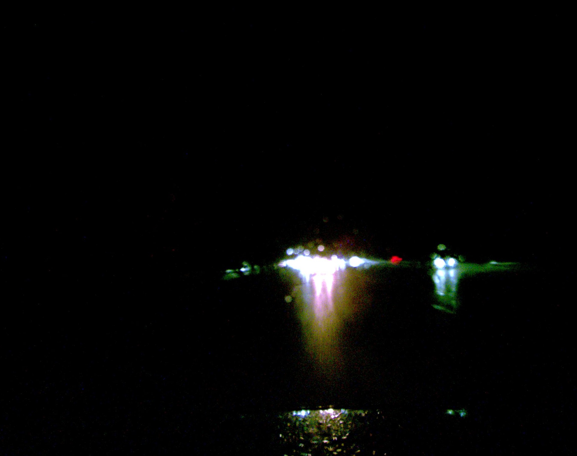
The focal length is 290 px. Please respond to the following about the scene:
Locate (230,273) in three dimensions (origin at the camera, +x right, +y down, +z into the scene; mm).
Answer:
(-4515, 3574, 23728)

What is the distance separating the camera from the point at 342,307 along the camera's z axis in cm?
953

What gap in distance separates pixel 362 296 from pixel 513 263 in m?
18.5

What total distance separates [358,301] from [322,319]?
3201 mm

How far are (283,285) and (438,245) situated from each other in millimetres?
18106

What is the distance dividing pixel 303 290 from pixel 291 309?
20.1 feet

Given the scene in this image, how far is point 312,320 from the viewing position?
7741mm

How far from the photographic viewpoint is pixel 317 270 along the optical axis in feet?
104

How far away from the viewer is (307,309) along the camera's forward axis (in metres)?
9.61

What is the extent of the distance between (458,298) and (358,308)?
3758mm

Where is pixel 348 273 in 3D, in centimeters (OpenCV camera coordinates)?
(585, 442, 2814)

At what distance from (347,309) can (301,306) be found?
1982 mm

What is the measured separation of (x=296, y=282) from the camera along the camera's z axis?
21.9 metres

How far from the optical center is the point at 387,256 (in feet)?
8.95

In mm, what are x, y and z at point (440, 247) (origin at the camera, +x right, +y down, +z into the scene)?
(1513, 177, 2716)

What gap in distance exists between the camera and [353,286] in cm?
1588

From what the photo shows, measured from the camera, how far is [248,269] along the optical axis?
3189 centimetres

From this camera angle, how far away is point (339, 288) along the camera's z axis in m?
15.4
